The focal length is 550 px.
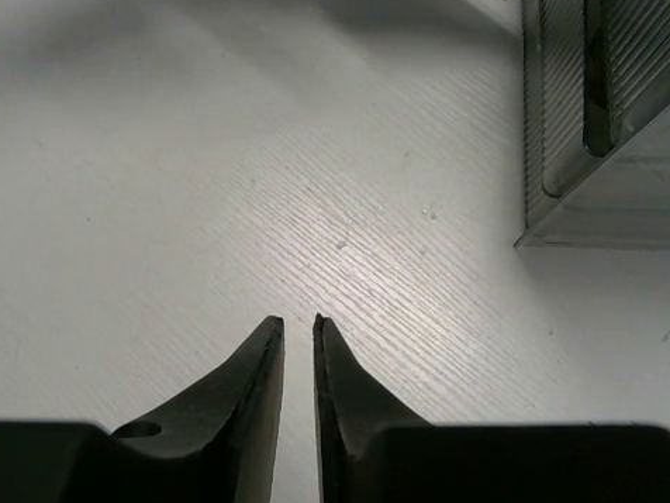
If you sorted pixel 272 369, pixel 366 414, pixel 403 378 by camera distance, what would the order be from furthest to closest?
pixel 403 378
pixel 272 369
pixel 366 414

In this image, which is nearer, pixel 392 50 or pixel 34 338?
pixel 34 338

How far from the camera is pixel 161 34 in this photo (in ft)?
1.190

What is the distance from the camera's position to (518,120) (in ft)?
1.124

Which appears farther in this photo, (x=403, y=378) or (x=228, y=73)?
(x=228, y=73)

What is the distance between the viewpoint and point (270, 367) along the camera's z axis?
11.6cm

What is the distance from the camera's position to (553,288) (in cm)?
31.4

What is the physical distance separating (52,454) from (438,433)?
0.023m

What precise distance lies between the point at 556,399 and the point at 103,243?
0.896 feet

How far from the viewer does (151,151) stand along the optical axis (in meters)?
0.341

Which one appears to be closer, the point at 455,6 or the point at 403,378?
the point at 403,378

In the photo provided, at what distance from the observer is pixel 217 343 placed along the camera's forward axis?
0.309 m

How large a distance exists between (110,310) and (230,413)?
25.9 centimetres

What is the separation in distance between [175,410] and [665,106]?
0.556ft

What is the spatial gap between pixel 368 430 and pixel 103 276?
0.283 metres

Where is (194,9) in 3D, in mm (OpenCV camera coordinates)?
(-93, -161, 368)

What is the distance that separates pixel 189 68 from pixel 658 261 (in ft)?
1.007

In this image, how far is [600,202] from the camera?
0.826ft

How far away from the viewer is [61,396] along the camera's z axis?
0.989 ft

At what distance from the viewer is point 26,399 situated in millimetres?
301

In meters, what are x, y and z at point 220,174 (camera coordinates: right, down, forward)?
(-0.070, -0.047, 0.336)

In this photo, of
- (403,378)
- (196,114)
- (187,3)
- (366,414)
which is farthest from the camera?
(187,3)

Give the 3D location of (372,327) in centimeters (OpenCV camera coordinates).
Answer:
(2.1, 4.3, 31.0)
